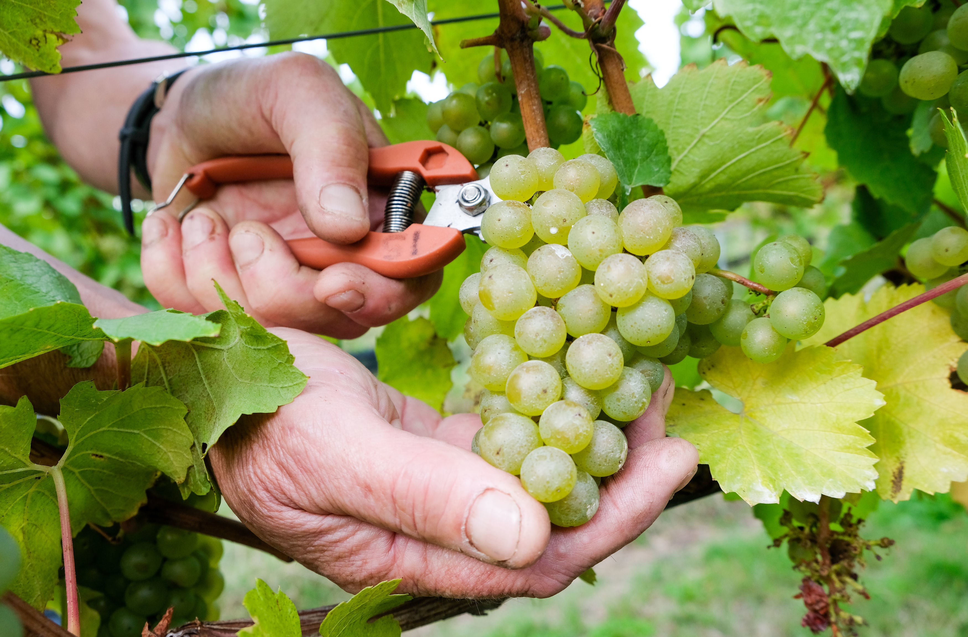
Distance (the bunch of green grapes seen at (501, 111), the pruning shears seen at (399, 210)) - 68 millimeters
the bunch of green grapes seen at (501, 111) z distance from camera - 444 millimeters
the grape vine leaf seen at (782, 425) measured width - 84 millimeters
the pruning shears_width - 60 millimeters
the grape vine leaf seen at (782, 425) z-depth - 388 millimeters
greater camera distance (the pruning shears, the green grape seen at (508, 441)) - the pruning shears
